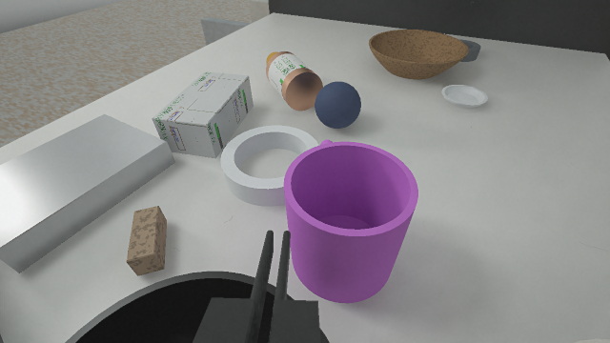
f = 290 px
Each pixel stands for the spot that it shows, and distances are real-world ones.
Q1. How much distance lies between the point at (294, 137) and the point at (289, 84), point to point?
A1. Around 0.087 m.

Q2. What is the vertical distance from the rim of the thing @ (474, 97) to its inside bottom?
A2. Around 0.007 m.

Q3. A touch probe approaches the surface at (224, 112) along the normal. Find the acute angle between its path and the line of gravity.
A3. Around 89 degrees.

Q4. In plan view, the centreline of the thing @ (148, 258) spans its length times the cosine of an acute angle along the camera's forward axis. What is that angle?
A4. Around 16 degrees.

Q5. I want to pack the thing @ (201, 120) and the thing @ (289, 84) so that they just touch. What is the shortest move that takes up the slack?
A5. Around 0.034 m.

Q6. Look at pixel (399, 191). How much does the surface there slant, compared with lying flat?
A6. Around 90 degrees.

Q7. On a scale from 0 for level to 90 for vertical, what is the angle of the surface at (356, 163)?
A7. Around 90 degrees.

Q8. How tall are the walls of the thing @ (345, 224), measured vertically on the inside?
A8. Around 0.079 m.

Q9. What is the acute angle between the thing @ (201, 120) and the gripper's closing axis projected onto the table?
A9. Around 77 degrees.

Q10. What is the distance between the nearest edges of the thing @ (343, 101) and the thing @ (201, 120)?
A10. Around 0.095 m.

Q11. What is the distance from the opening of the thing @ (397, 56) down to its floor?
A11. Around 0.036 m.

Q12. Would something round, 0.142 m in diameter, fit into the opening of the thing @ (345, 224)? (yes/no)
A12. No.

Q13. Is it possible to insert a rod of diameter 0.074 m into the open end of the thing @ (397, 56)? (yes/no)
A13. Yes.

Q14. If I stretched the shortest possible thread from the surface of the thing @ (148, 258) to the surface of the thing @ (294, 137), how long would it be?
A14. Around 0.063 m.

